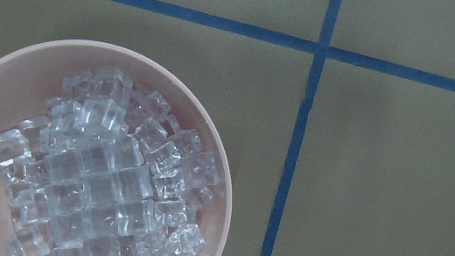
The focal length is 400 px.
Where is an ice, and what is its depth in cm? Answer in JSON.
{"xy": [9, 145], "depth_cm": 30.5}
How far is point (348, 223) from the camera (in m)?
0.356
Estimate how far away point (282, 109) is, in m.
0.351
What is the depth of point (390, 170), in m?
0.353
